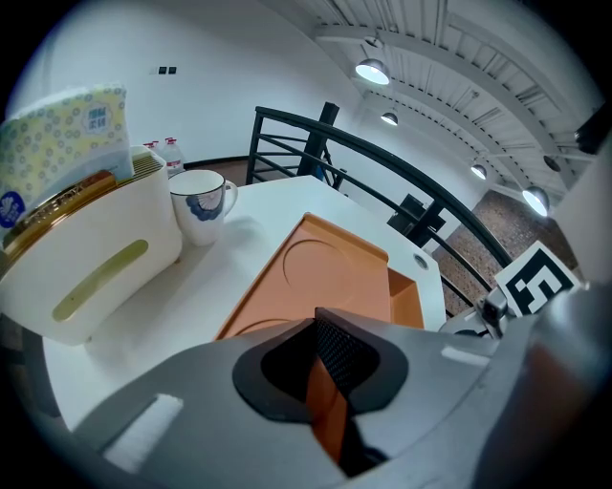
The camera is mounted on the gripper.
pixel 177,268/pixel 362,330 farther from lens: Pixel 177,268
range offset pixel 263,145 behind pixel 318,152: 0.63m
pixel 414,206 depth from viewpoint: 3.29m
